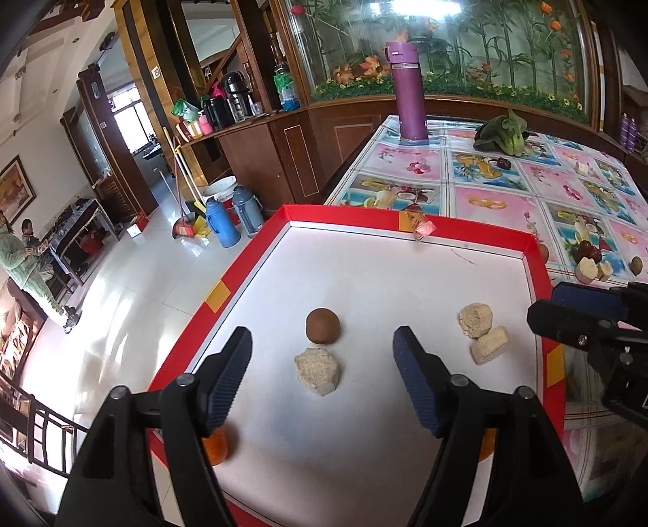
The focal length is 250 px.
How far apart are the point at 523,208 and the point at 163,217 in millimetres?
3221

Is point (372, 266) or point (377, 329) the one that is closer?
point (377, 329)

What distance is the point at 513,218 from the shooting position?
0.760 feet

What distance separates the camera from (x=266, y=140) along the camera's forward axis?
1.29 metres

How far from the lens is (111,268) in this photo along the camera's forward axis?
6.766 ft

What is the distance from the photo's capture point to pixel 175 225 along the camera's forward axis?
2.01m

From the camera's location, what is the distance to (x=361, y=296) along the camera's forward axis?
0.19 metres

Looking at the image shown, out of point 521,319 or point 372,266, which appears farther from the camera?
point 372,266

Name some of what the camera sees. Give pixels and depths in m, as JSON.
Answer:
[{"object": "brown round fruit", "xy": [323, 325], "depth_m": 0.157}, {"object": "pale cut chunk", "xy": [317, 372], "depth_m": 0.137}, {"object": "red-rimmed tray", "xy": [348, 215], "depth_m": 0.242}]

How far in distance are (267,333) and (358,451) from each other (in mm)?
111

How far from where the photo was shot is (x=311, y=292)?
0.21m

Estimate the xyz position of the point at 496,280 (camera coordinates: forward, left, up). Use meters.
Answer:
(0.173, -0.148, -0.011)

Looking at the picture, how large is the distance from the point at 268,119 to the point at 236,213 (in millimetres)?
718

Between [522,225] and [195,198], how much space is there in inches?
84.67

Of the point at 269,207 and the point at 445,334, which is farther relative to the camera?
the point at 269,207

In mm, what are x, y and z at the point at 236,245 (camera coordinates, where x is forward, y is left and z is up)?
(1661, 591, 151)

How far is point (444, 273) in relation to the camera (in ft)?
0.63

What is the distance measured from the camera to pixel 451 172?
0.33 meters
